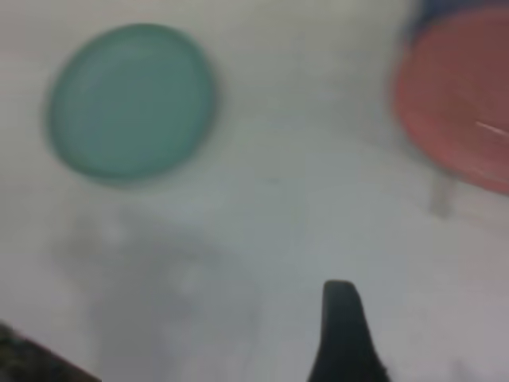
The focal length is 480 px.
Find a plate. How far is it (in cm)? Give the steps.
Location: (131, 99)
Opposite edges: (49, 102), (215, 102)
Span in pixels = 215 − 49 = 166 px
Physical span ≈ 20.4 cm
Depth = focal length × physical span / span in pixels = 480 × 20.4 / 166 = 59.0 cm
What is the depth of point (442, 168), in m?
0.455
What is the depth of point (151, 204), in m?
0.512
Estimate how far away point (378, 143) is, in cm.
47.9
